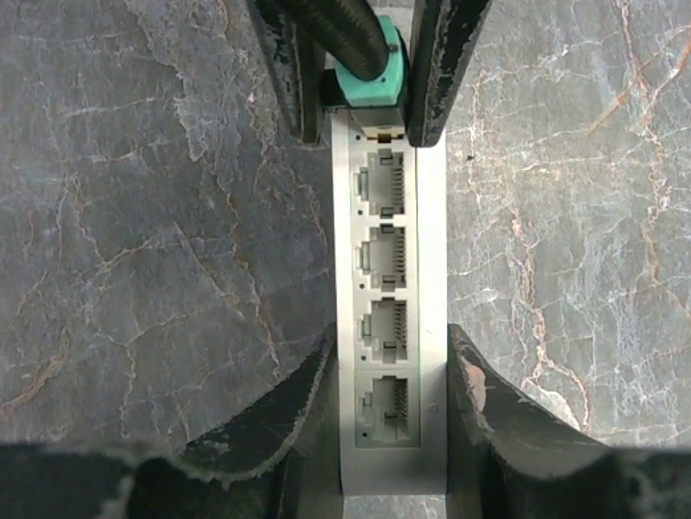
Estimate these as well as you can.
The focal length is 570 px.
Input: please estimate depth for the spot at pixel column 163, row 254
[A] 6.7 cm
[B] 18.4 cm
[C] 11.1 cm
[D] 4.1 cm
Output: B
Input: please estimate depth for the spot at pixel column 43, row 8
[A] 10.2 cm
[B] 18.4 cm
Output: B
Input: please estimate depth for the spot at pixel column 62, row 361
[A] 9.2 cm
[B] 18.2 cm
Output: B
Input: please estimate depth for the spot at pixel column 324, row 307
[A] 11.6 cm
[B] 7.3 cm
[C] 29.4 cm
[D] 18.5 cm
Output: D
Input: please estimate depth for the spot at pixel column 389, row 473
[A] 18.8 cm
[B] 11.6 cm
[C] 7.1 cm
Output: B
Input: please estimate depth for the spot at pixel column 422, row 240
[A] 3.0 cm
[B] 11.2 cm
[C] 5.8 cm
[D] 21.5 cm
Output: B
